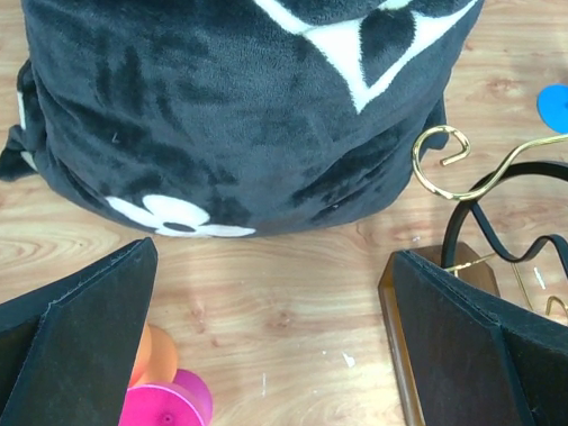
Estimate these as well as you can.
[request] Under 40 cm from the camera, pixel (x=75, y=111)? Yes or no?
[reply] Yes
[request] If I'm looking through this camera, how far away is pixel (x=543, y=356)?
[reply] Maybe 6.7 cm.
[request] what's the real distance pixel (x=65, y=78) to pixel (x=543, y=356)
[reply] Straight line: 28.0 cm.
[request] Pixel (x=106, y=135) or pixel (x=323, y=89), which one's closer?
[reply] Pixel (x=323, y=89).
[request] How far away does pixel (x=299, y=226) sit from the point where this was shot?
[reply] It's 39.4 cm away.
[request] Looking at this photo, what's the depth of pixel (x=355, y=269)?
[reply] Close to 50.3 cm.
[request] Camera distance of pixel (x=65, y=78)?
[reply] Looks like 26.1 cm.
